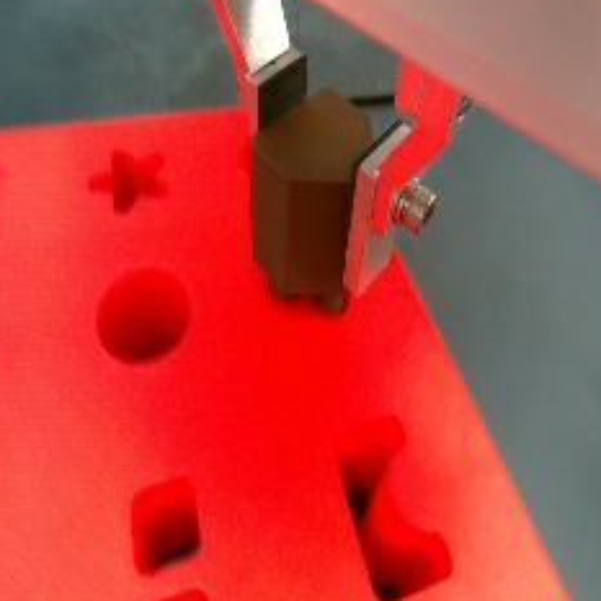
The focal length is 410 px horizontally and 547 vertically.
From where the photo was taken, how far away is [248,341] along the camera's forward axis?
0.502 ft

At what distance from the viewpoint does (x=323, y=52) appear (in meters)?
0.32

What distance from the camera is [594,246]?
28.8 centimetres

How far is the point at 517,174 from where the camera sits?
324 mm

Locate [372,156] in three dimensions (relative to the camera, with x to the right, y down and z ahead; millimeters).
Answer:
(19, -29, 109)

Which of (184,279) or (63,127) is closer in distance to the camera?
(184,279)

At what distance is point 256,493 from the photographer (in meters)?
0.12

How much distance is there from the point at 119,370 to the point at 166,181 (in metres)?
0.08

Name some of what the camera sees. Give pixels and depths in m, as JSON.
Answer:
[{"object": "red block", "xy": [254, 463], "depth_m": 0.129}]

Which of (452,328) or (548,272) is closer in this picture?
(452,328)

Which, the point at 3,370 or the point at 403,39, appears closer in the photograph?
the point at 403,39

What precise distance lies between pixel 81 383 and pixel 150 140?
0.11 meters

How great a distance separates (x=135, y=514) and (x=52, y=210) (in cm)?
11.4

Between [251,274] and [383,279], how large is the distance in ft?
0.19

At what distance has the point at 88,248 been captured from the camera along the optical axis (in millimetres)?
167

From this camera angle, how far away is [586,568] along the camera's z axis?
0.17m

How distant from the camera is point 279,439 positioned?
5.29 inches

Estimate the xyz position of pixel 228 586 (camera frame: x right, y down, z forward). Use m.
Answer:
(-0.020, 0.060, 0.110)
